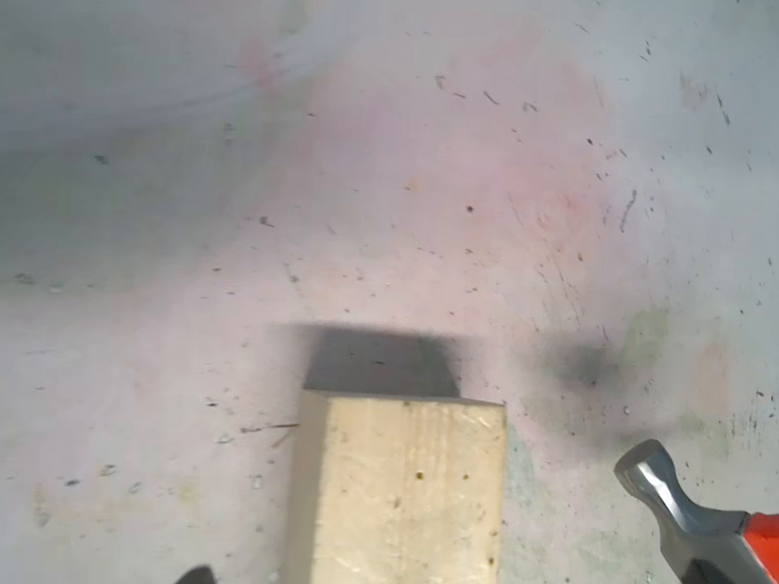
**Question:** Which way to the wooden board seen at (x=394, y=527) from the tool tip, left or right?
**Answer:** Left, judging by the image.

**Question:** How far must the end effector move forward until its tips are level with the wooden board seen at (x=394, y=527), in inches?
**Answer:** Around 3.0 in forward.

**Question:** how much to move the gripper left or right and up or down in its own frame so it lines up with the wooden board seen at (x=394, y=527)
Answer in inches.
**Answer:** Move 0.8 in left and 3.3 in down.

